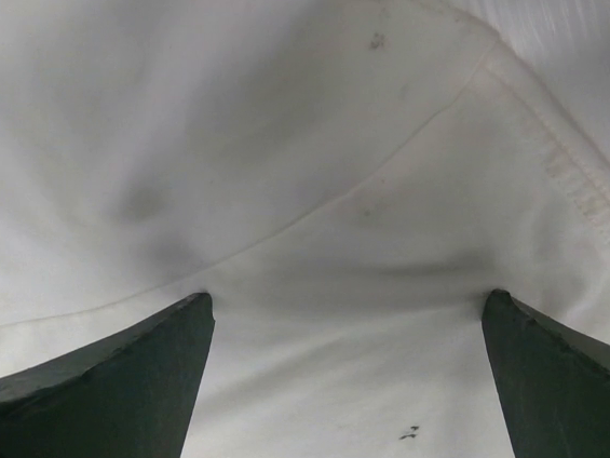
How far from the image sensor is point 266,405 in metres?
0.17

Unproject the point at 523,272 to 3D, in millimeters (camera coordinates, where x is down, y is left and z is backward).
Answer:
(13, -66, -137)

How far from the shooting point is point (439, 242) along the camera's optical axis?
0.444 ft

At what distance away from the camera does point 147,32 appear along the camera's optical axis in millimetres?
131

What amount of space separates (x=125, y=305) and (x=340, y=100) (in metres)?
0.10

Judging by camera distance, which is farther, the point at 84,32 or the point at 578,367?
the point at 84,32

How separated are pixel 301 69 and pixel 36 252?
11.0cm

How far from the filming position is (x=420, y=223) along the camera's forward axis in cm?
13.4

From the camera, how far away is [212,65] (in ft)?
0.43

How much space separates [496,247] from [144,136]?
10.9cm

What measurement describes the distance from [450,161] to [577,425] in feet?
0.24

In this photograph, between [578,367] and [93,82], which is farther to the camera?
[93,82]

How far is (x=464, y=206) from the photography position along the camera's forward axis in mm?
131

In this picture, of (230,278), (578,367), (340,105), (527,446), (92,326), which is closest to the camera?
(578,367)

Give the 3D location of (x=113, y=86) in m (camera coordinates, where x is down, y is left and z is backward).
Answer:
(-0.040, 0.054, -0.138)

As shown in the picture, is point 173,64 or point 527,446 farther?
point 173,64

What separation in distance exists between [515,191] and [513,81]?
30 mm

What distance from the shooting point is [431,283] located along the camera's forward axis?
143 mm

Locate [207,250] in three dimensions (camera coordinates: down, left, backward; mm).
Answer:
(6, 30, -150)

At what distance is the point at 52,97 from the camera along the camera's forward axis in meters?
0.14

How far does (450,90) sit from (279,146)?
0.163 ft

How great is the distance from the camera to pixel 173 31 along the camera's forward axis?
0.13m

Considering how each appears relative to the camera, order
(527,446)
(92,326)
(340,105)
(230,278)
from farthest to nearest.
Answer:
1. (92,326)
2. (230,278)
3. (340,105)
4. (527,446)
